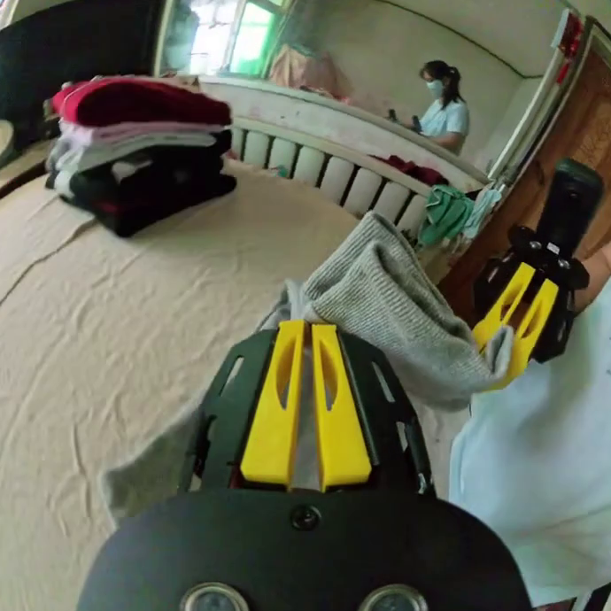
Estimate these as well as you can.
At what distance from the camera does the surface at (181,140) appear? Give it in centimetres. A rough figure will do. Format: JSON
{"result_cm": 38}
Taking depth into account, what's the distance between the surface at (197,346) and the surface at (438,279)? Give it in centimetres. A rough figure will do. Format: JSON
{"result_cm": 128}
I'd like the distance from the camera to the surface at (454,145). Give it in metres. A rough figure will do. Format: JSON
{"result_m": 0.79}
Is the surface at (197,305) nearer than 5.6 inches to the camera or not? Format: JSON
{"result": false}
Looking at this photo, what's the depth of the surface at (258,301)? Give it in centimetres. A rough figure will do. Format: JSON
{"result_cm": 36}
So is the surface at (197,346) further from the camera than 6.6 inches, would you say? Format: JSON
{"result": true}
